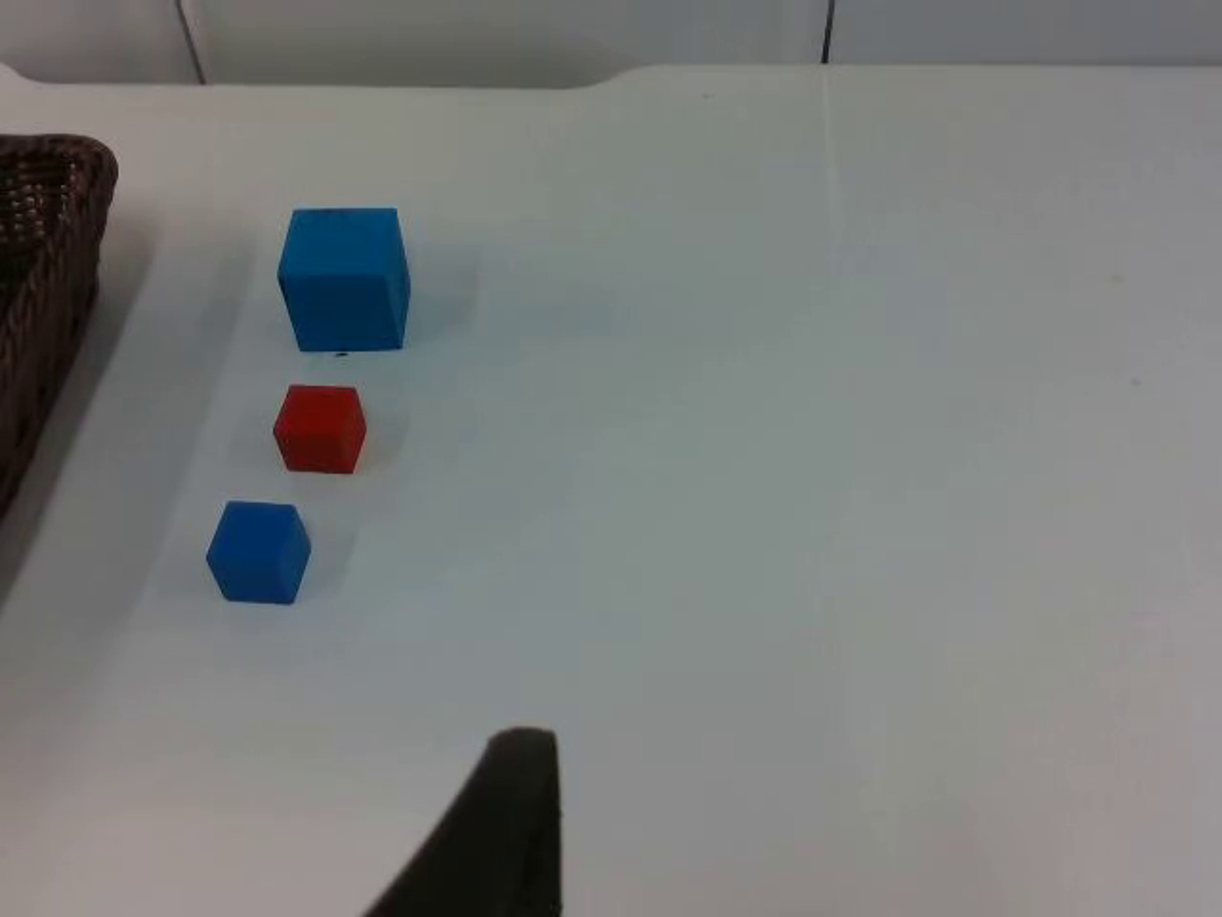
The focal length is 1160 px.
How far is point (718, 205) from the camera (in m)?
0.64
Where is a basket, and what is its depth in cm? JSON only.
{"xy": [48, 251], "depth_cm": 50.8}
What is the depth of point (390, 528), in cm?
49.7
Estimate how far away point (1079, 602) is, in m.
0.46
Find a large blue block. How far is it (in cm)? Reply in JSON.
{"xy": [346, 281], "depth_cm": 53.4}
